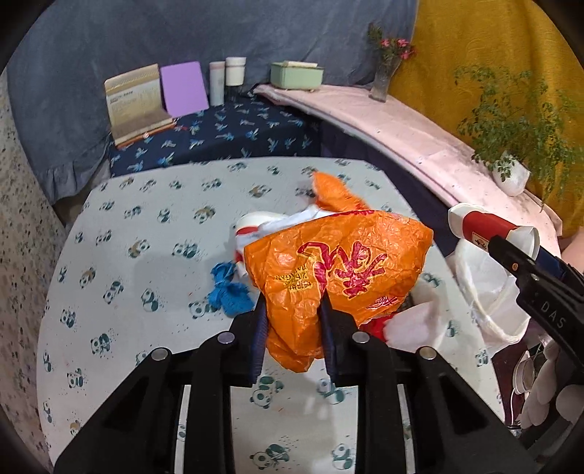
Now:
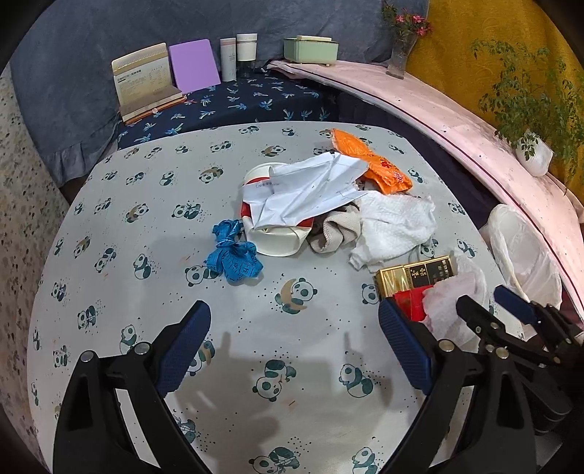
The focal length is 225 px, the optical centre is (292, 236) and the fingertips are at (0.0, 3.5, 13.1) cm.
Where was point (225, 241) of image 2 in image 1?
[222, 282]
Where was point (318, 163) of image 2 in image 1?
[302, 219]
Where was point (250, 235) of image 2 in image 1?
[243, 278]
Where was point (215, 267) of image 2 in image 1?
[215, 303]
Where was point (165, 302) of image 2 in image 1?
[174, 332]
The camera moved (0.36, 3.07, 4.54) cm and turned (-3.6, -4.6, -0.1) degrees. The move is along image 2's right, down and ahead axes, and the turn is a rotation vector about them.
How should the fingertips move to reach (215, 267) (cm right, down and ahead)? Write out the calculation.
Same point in image 1: (215, 303)
Lens distortion: too large to triangulate
Estimated depth ≈ 18.7 cm
Right of the camera ≈ -6.7 cm
Down from the camera ≈ 2.6 cm
Offset = (right, down, depth) - fingertips = (-6.7, 2.6, 18.7) - (0.0, 3.5, 13.1) = (-6.7, -0.9, 5.6) cm
Between the fingers? no
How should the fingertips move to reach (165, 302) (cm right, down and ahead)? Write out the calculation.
Same point in image 1: (174, 332)
Lens distortion: too large to triangulate
Estimated depth ≈ 17.7 cm
Right of the camera ≈ -11.7 cm
Down from the camera ≈ 6.1 cm
Offset = (right, down, depth) - fingertips = (-11.7, 6.1, 17.7) - (0.0, 3.5, 13.1) = (-11.7, 2.6, 4.6) cm
Between the fingers? no
